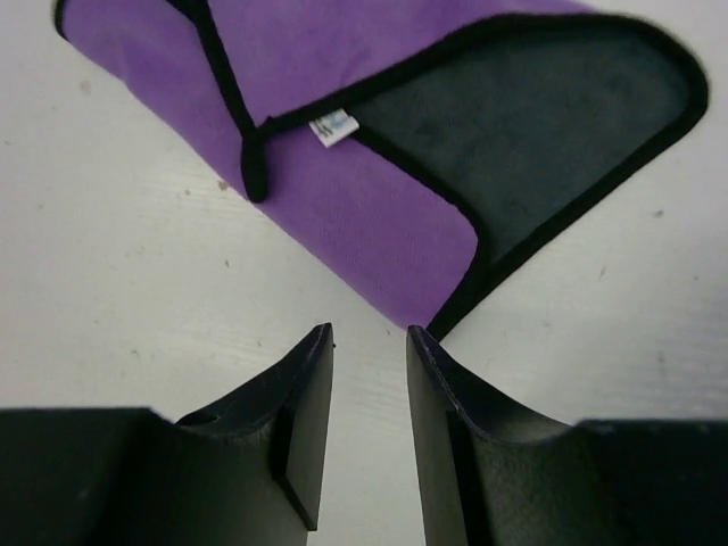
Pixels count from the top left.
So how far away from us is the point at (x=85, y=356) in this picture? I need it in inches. 11.6 inches
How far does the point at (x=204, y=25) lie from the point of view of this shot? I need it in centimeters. 23.7 centimeters
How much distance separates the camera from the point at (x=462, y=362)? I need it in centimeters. 26.3 centimeters
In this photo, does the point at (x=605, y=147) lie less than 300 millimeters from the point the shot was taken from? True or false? true
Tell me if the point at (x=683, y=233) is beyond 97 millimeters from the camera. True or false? true
